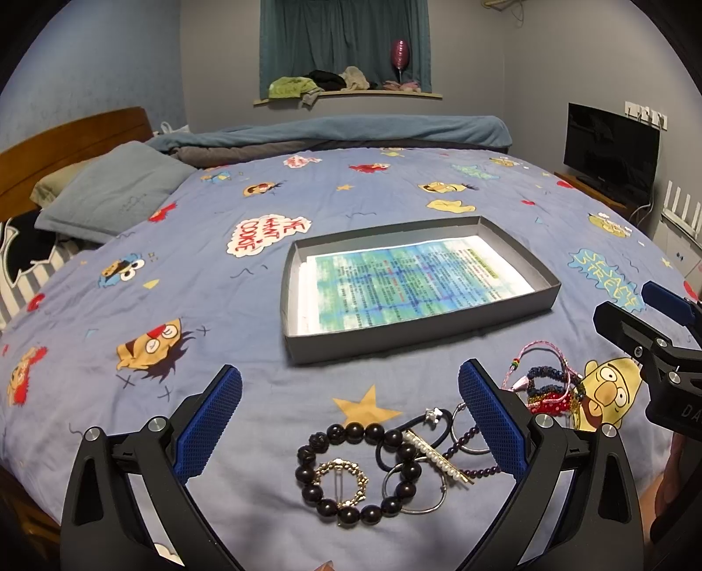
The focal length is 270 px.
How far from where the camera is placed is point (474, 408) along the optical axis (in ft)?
0.292

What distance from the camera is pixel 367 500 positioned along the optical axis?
14.6 cm

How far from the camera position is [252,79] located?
5.375 ft

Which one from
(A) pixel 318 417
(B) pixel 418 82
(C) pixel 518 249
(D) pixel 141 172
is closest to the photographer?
(A) pixel 318 417

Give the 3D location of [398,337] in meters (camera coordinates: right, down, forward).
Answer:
(0.041, 0.041, 0.230)

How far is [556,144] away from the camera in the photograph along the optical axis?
1289 mm

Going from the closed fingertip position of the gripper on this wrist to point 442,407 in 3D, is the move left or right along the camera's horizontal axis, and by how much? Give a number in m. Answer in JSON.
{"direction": "right", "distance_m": 0.073}

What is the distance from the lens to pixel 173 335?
25.9 cm

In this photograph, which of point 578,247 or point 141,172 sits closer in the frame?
point 578,247

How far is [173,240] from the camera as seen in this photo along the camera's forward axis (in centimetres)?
46.6

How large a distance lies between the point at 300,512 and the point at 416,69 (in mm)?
2826

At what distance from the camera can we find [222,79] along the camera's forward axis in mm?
1574

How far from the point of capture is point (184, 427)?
0.062 m

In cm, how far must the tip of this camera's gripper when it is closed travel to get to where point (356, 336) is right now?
9.2

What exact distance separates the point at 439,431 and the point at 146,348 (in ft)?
1.021

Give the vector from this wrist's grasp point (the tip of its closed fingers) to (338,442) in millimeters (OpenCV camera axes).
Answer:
(-10, 79, 49)

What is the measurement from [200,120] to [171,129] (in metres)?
0.434

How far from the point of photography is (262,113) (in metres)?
1.851

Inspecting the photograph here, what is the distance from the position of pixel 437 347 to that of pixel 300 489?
0.556 feet

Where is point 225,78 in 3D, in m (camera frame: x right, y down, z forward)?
(-1.067, -1.792, 1.579)

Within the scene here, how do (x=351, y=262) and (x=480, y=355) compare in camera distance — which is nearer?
(x=480, y=355)

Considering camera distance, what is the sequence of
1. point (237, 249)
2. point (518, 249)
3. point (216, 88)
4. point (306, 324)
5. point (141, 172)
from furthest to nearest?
1. point (216, 88)
2. point (141, 172)
3. point (237, 249)
4. point (518, 249)
5. point (306, 324)

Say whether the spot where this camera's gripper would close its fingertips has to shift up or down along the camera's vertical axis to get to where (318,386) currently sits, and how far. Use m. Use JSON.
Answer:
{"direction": "down", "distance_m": 0.046}

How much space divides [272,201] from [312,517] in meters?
0.613

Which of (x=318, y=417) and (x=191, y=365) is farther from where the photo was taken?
(x=191, y=365)

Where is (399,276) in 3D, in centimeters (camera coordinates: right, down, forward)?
(6.1, -1.7, 33.3)

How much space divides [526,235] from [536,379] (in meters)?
0.301
